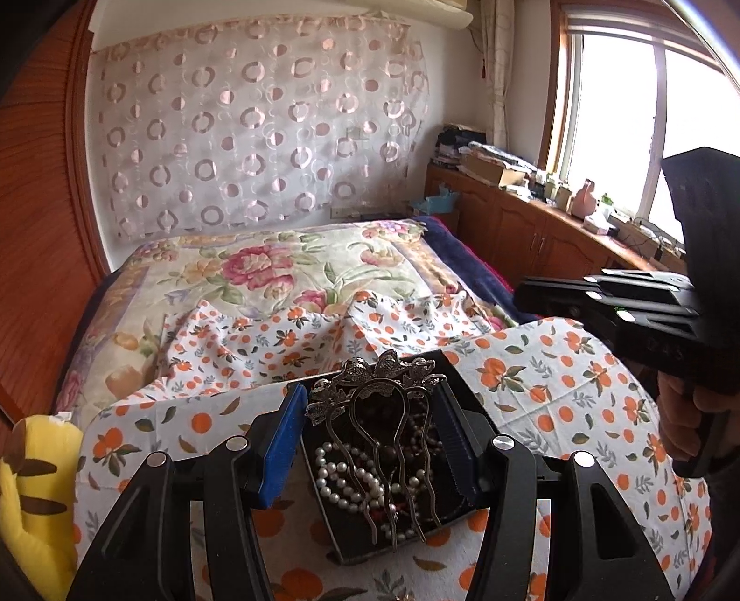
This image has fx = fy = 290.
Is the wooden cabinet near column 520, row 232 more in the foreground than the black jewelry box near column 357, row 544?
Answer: No.
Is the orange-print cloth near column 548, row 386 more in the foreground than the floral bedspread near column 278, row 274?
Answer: Yes.
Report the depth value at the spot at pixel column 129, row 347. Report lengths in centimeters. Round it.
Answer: 53 centimeters.
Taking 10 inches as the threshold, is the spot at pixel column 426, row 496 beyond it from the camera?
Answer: No.
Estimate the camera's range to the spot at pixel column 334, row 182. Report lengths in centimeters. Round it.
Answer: 189 centimeters.
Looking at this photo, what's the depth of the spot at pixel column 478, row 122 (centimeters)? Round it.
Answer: 182 centimeters.
